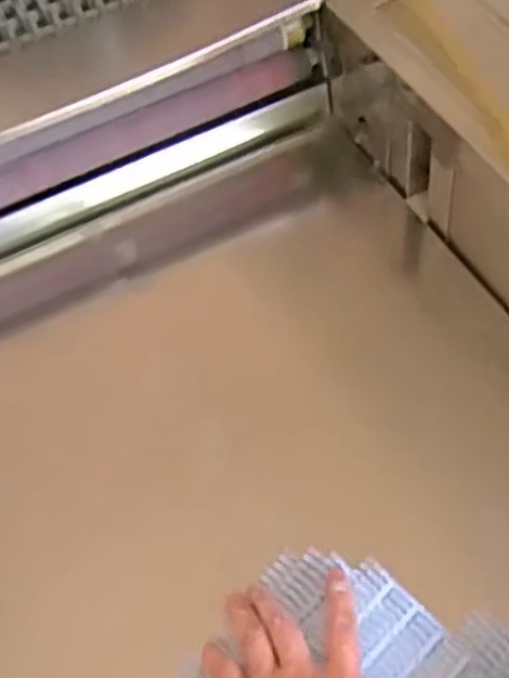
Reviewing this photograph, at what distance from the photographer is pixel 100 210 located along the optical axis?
29.79 inches

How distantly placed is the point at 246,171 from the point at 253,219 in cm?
7.7

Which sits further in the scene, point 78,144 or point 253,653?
point 78,144

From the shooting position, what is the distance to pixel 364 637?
49.5 centimetres

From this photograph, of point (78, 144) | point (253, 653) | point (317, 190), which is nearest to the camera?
point (253, 653)

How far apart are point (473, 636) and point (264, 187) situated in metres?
0.516

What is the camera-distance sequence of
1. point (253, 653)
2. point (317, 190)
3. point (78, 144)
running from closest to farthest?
point (253, 653) < point (78, 144) < point (317, 190)

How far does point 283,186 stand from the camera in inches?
34.17

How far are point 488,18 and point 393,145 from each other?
0.428 feet

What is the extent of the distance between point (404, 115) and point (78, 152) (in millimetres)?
291

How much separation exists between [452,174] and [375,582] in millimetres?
324

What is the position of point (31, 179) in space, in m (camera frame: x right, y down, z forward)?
(-0.198, -0.143, 0.725)

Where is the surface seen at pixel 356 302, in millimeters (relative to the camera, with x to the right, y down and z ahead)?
(124, -44, 959)

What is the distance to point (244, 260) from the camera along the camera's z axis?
1000mm

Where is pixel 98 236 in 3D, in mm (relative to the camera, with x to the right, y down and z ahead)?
(-146, -96, 758)

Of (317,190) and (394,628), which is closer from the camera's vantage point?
(394,628)

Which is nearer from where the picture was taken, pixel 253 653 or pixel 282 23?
pixel 253 653

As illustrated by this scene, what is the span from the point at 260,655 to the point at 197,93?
1.626ft

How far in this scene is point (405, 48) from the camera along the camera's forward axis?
0.669m

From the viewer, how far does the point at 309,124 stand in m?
0.818

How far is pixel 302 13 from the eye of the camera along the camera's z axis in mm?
718

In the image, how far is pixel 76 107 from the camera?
0.704 meters

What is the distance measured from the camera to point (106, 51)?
865mm
